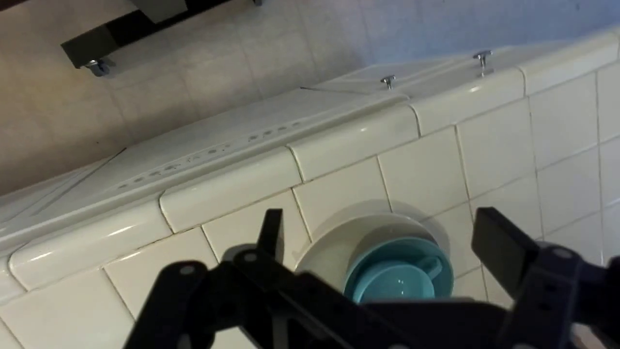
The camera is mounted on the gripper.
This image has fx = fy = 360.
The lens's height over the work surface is 39.5 centimetres.
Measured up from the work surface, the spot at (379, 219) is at 2.5 centimetres.
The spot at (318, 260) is 1.8 centimetres above the work surface.
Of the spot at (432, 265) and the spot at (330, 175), the spot at (330, 175) is lower.
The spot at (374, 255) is 4.6 centimetres above the work surface.
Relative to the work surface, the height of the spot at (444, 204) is 0.0 centimetres.
